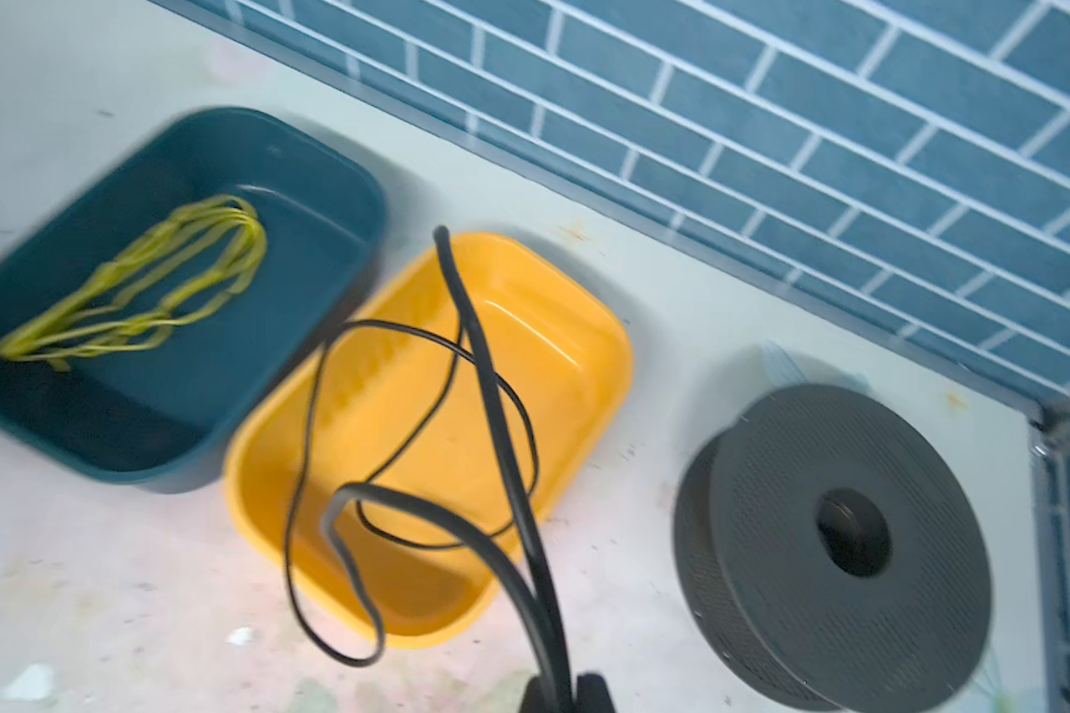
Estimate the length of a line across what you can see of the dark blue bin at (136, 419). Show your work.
Real size ≈ 17.1 cm
Edges: (66, 207), (278, 380)
Size in pixels = √((278 - 66)² + (380 - 207)²) = 274 px
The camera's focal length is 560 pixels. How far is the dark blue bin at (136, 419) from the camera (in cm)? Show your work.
Depth = focal length · real size / size in pixels = 560 · 17.1 / 274 = 34.9 cm
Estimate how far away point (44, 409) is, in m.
0.353
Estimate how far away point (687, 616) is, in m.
0.392
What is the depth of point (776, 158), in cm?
46.2
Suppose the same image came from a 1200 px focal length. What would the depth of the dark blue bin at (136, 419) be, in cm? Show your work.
Depth = focal length · real size / size in pixels = 1200 · 17.1 / 274 = 74.9 cm
